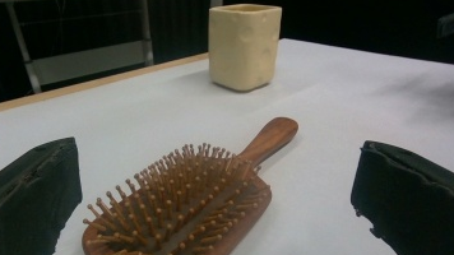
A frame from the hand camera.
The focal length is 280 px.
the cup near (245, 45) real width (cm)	10.0
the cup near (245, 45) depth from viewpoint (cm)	36.9
